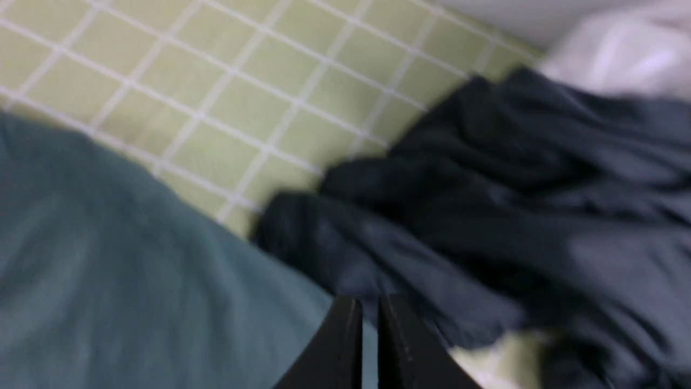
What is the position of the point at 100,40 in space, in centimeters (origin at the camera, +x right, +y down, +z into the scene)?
(-16.0, -10.1, 30.7)

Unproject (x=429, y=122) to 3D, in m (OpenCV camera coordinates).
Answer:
(0.045, -0.049, 0.297)

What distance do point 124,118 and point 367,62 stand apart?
0.16m

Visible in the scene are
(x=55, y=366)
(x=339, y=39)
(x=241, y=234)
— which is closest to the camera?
(x=55, y=366)

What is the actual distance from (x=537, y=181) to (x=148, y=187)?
0.683 ft

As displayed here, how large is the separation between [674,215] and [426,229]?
0.12 m

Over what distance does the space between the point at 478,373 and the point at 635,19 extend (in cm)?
21.8

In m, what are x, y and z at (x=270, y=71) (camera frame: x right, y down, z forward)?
(-0.057, -0.088, 0.326)

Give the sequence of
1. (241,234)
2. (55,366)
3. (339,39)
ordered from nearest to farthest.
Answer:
(55,366), (241,234), (339,39)

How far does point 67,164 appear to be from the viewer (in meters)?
0.27

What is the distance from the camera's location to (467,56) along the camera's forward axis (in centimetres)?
35.2

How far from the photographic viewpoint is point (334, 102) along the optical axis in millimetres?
328

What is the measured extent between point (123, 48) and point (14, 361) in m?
0.19

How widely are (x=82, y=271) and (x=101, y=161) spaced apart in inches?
2.47

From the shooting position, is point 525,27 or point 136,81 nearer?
point 136,81

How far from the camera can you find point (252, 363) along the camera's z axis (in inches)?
9.82

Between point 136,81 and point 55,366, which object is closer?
point 55,366

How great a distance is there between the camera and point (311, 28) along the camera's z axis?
1.115 ft

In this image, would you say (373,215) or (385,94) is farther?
(385,94)

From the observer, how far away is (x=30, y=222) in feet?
0.85

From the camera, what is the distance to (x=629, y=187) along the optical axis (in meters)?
0.23

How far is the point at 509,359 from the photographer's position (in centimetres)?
31.6

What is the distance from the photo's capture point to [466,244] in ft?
0.85
